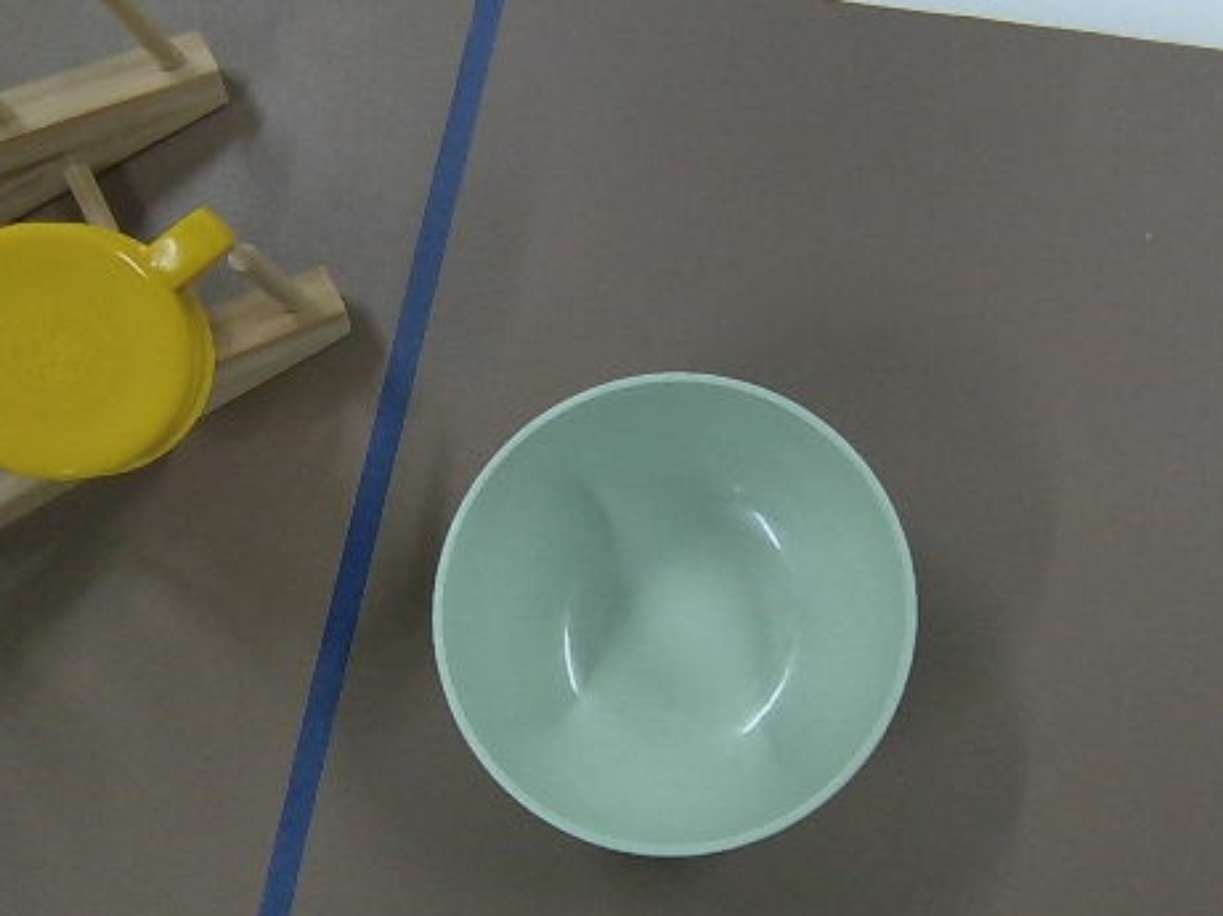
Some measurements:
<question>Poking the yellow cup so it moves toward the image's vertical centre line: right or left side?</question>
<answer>Left</answer>
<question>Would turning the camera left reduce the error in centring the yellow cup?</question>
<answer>Yes</answer>
